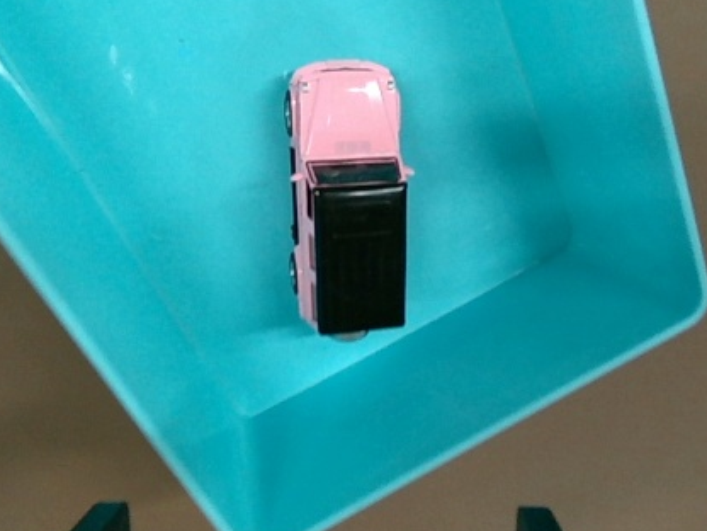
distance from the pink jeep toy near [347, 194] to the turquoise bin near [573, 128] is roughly 11.8 cm
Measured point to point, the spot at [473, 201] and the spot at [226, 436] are 17.5 cm apart.
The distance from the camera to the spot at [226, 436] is 32.3 cm.
